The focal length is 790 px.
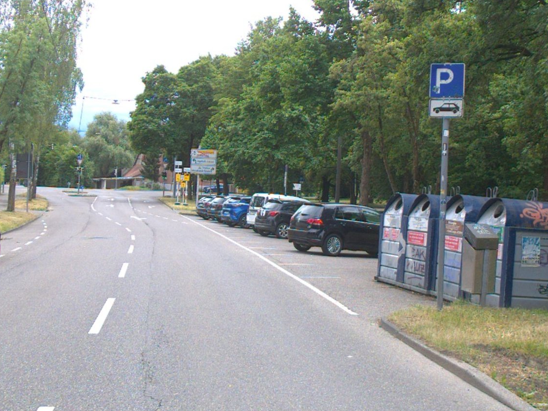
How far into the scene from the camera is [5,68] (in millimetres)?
35742

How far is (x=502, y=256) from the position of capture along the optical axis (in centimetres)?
1167

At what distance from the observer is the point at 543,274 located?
11568mm

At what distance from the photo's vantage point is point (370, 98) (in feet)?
91.7

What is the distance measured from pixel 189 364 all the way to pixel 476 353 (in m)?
2.66

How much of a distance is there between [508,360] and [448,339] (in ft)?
2.65

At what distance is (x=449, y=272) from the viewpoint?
13.0 m

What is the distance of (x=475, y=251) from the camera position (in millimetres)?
10367

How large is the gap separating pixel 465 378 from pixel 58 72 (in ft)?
138

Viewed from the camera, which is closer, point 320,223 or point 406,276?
point 406,276

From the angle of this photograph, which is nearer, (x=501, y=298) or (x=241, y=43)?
(x=501, y=298)

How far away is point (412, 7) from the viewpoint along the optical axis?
17.8m

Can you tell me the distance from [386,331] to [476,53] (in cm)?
930

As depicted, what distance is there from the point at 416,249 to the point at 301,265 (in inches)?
174

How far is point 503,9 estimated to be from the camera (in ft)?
48.4

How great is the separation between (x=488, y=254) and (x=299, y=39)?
27.2m

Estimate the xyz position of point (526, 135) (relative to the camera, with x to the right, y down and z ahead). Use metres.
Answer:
(6.16, -1.62, 19.49)

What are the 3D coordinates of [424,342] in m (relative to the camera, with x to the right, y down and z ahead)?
(1.55, 1.34, 8.23)

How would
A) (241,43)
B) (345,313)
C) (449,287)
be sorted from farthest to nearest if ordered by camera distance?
(241,43)
(449,287)
(345,313)

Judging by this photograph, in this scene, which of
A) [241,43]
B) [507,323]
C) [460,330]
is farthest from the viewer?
[241,43]

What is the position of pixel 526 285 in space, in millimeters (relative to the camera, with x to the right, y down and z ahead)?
(3618, 1094, 11491)

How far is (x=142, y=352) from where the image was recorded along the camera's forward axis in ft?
25.5
